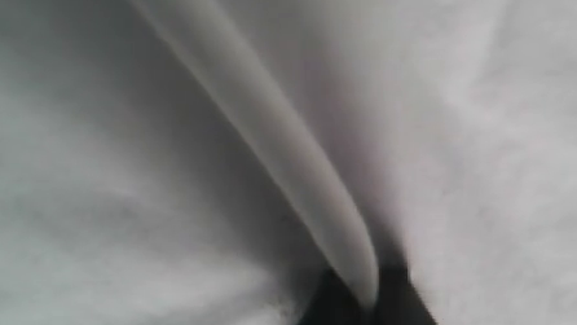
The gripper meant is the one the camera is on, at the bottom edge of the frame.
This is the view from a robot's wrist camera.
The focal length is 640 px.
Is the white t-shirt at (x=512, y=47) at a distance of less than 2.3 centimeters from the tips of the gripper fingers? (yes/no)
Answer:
No
